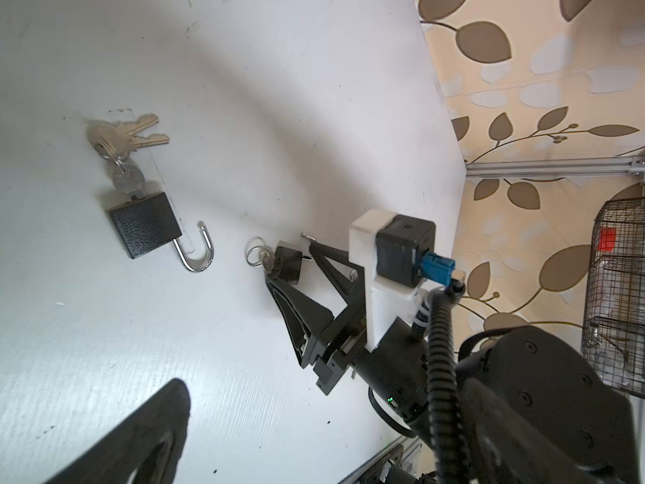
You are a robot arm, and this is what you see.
- need distance the larger black padlock @ <144, 230> to point <639, 68>
(in inches)
- 30.6 inches
- How much distance separates the camera from the larger black padlock @ <144, 230>, in inches?
- 6.4 inches
- Depth of point <385, 385> from the viewer, in inches?
- 8.0 inches
- Depth of point <190, 323> from the viewer, in inches?
- 7.9 inches
- distance from camera to point <231, 368>, in inches?
- 9.2 inches
- I'd like the distance from the camera to point <221, 40>. (in inches)
- 7.7 inches
- How much distance separates the camera from point <639, 68>, in inches?
- 18.2 inches
- Tell me the distance from the camera to point <449, 347>. (in inches)
- 3.9 inches
